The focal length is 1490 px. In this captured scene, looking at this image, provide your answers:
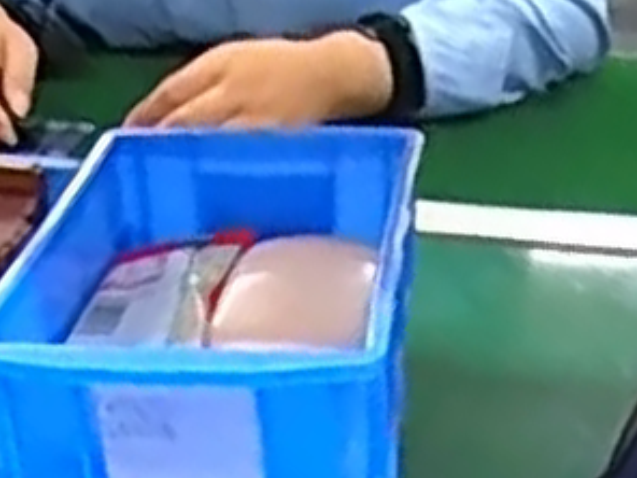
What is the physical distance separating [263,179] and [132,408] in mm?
184

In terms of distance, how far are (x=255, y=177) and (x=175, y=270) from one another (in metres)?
0.08

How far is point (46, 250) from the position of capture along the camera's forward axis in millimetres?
526

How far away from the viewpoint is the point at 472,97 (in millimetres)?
958

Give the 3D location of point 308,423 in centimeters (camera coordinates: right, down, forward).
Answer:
(-0.3, 5.5, 44.5)

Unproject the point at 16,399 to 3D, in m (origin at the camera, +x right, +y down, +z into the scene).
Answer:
(-0.093, 0.049, 0.454)

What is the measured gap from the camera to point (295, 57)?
91.8cm

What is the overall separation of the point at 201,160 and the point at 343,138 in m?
0.06

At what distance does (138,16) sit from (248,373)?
69.1 cm

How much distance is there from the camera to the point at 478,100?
959 millimetres

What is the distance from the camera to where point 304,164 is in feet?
2.02

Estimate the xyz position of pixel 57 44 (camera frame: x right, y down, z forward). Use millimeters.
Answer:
(-192, -143, 1091)

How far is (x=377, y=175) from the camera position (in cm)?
60.6

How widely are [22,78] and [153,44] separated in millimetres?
179

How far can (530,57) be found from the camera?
3.231 ft

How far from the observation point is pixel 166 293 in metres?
0.54

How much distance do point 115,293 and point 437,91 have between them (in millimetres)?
434

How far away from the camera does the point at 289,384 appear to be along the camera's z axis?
17.29 inches
